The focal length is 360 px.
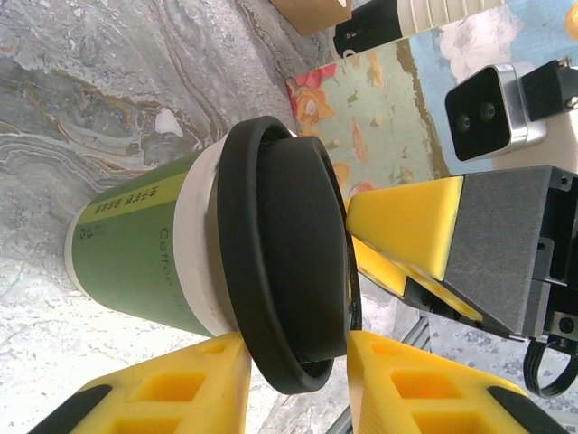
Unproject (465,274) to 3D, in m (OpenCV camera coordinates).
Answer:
(0.056, 0.018, 0.114)

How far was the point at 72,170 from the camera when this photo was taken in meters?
0.176

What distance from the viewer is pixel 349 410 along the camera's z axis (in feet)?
1.325

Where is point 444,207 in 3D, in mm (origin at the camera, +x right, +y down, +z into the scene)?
(49, -3, 115)

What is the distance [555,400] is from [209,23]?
32.14 inches

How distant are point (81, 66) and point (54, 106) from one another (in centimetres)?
2.9

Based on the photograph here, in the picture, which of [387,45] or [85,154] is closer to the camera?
[85,154]

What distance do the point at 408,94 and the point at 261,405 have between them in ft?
0.937

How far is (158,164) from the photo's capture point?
0.220 m

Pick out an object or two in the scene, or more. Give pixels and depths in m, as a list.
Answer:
- cup [135, 243]: 0.120 m

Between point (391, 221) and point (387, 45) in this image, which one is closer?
point (391, 221)

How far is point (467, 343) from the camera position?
733mm

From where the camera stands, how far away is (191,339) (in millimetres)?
230

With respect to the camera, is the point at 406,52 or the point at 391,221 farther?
the point at 406,52

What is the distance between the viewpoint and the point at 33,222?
0.160 metres

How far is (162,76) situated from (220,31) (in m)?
0.081

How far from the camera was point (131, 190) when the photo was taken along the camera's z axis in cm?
13.8

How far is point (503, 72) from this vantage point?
0.165 metres
